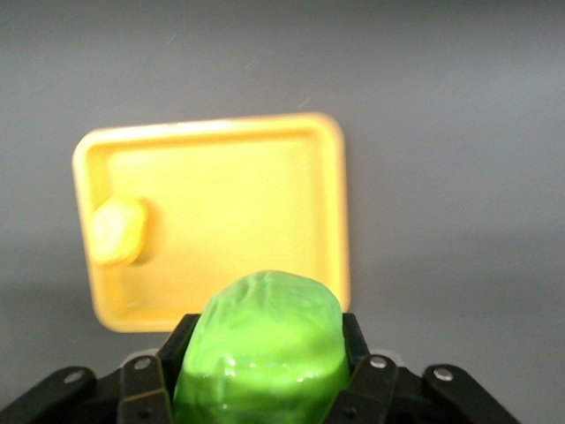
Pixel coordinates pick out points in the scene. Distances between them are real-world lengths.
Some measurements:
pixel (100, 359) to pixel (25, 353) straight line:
11 cm
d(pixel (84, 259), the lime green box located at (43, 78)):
lime green box not found
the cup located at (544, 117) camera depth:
no cup in view
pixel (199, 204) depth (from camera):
44 cm
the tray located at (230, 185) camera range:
44 cm
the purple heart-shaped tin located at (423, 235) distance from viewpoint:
not in view
